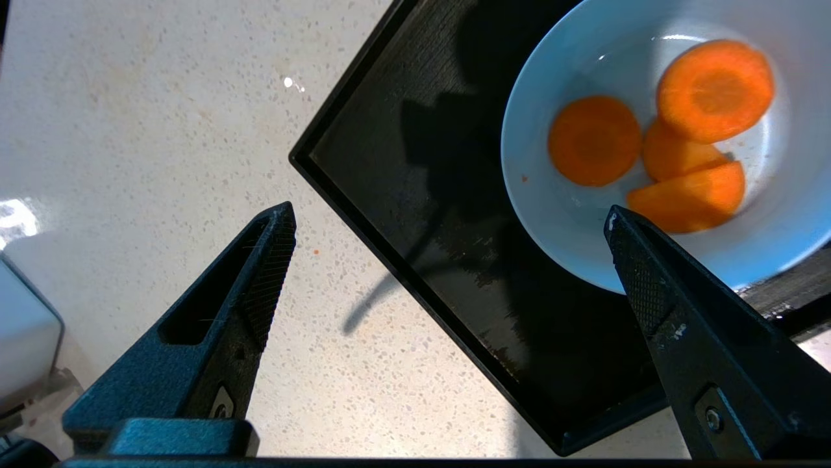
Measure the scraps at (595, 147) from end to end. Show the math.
True span ≈ 4.0 cm
Edge pixels: (583, 98), (605, 184)
Span in the image = √((605 − 583)² + (184 − 98)²) = 89 px
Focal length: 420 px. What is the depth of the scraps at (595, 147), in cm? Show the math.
Distance = focal length × true span / span in the image = 420 × 4.0 / 89 = 18.9 cm
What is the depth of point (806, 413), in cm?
6.1
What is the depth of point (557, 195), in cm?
19.8
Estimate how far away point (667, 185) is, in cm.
17.8
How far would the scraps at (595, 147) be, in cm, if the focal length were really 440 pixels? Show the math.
Distance = focal length × true span / span in the image = 440 × 4.0 / 89 = 19.8 cm
